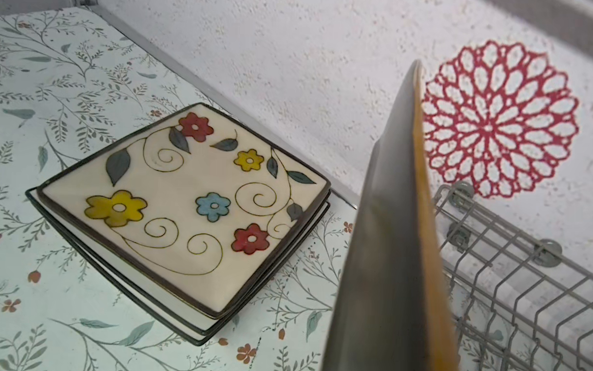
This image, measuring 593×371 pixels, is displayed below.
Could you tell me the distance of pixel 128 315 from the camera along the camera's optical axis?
31.5cm

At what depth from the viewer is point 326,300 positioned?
356 mm

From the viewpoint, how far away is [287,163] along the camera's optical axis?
428mm

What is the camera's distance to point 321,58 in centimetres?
45.7

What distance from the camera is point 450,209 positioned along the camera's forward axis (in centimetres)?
41.4

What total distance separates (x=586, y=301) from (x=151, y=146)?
1.788 feet

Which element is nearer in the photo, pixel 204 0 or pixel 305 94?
pixel 305 94

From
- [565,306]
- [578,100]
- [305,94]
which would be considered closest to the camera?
[578,100]

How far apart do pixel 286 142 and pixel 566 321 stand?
46.7cm

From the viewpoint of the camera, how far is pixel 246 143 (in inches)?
17.39

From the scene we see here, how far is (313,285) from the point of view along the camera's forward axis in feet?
1.199

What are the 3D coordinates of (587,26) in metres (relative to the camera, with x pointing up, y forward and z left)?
(0.132, 0.262, -0.257)

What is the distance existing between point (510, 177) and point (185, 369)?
0.388 meters

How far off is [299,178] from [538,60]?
0.923ft

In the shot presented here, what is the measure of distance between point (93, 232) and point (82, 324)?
7.4cm

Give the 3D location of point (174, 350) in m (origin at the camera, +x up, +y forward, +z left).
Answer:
(-0.137, 0.300, 0.105)

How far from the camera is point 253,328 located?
0.322 metres

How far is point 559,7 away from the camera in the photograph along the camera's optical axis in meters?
0.271

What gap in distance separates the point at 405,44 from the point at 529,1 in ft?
0.417

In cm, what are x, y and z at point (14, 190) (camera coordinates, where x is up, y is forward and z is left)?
(-0.7, 38.6, 28.4)

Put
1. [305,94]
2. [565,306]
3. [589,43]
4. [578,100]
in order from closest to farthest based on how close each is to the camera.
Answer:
[589,43] < [578,100] < [565,306] < [305,94]

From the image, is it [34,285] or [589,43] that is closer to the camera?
[589,43]
